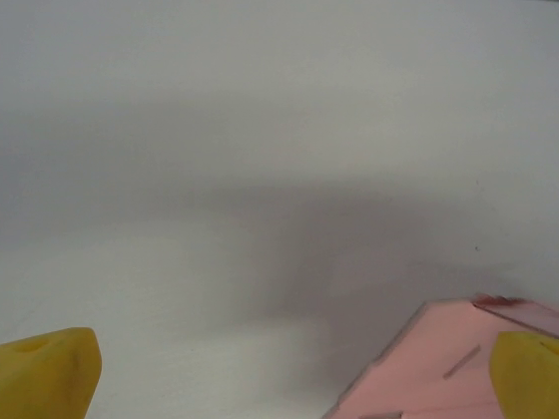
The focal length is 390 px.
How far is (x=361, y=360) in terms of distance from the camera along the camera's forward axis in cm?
29.4

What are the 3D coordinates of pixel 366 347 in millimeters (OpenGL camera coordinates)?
(67, -106, -299)

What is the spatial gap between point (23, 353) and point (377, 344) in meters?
0.27

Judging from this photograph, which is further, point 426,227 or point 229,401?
point 426,227

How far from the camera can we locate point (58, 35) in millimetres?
322

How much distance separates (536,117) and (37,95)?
0.52 meters

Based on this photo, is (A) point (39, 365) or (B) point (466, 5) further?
(B) point (466, 5)

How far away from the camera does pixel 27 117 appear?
0.953ft

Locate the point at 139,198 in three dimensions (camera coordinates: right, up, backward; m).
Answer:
(-0.104, 0.009, -0.292)

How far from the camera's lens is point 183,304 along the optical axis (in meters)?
0.27

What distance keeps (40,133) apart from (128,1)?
153mm

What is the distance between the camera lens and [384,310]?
0.31 metres

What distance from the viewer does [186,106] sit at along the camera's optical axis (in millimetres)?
331

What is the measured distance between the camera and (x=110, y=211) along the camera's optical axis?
28.3 cm

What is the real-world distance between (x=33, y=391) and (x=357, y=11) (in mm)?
467

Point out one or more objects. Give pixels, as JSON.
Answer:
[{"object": "pink sheet", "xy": [440, 373]}]

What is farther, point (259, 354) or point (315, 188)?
point (315, 188)

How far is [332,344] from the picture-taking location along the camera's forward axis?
0.29 m
